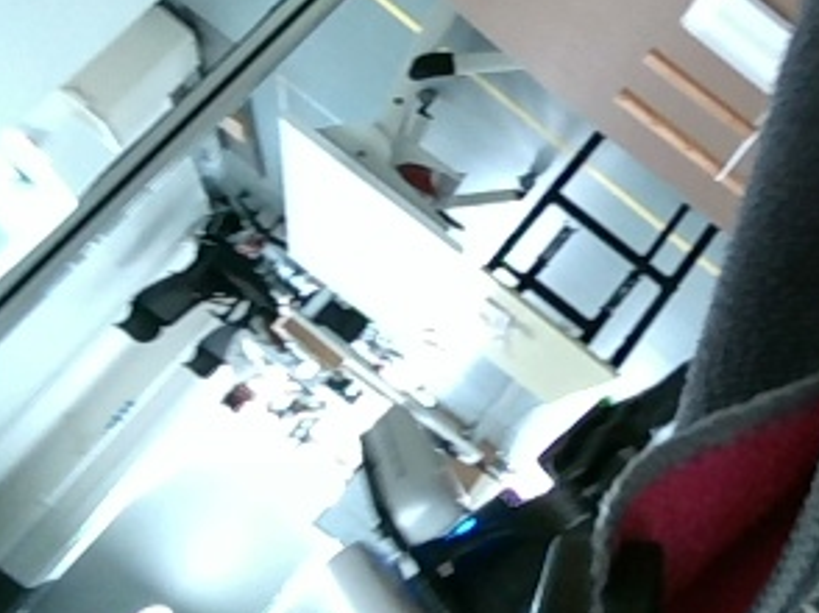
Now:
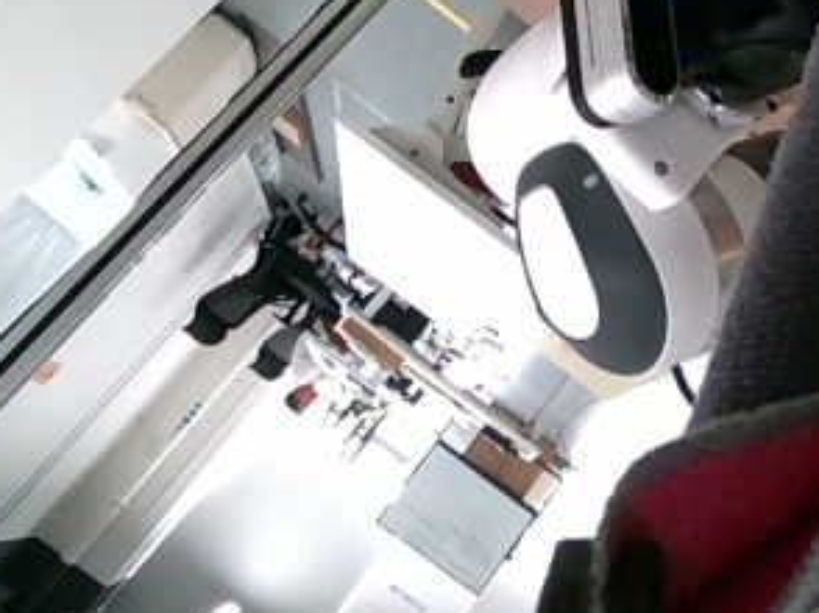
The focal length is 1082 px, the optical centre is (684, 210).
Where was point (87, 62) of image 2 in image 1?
[25, 53]
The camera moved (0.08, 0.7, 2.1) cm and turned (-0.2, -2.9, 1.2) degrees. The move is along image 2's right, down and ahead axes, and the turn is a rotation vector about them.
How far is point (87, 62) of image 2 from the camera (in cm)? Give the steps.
Match in image 1: (25, 53)
Lens distortion: small
Corrected for the turn = (25, 53) rotated by (0.2, 2.9, -1.2) degrees = (95, 67)
Disparity in x = 95 - 87 = 8 px, too small to triangulate
Estimated depth ~ 269.6 cm
